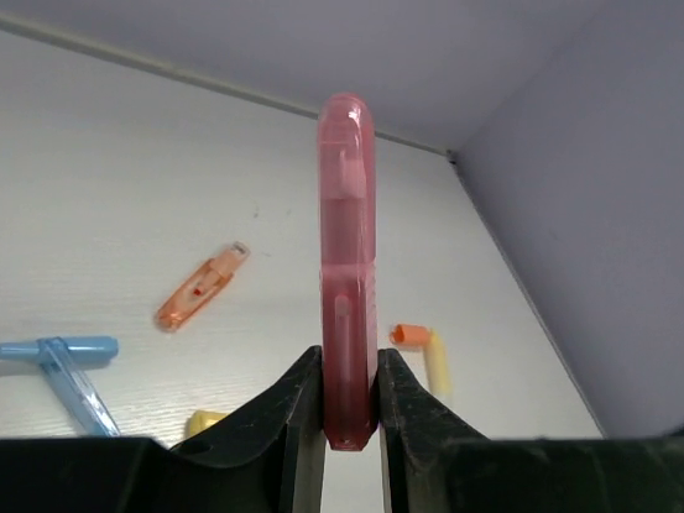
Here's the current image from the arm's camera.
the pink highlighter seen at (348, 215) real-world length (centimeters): 7.6
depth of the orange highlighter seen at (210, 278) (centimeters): 42.4
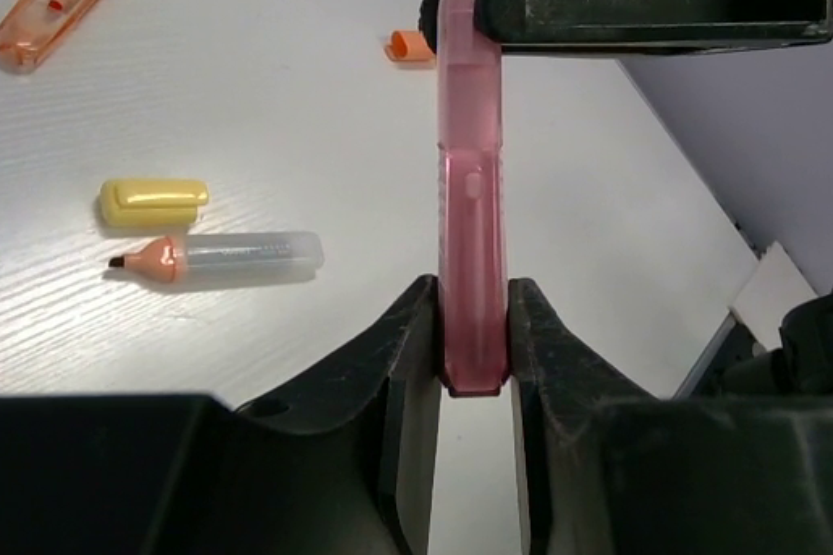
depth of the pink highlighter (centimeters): 12.1
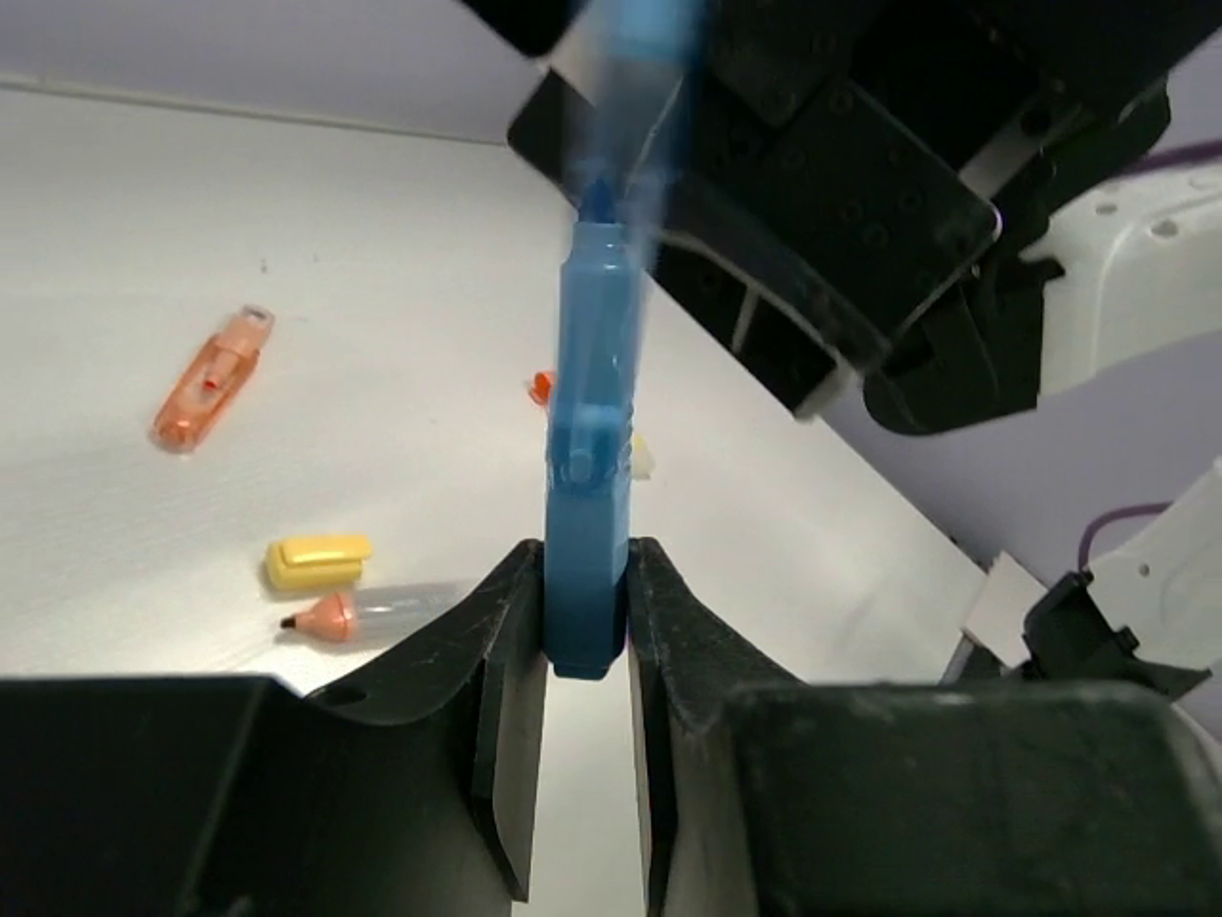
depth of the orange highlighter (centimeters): 40.2
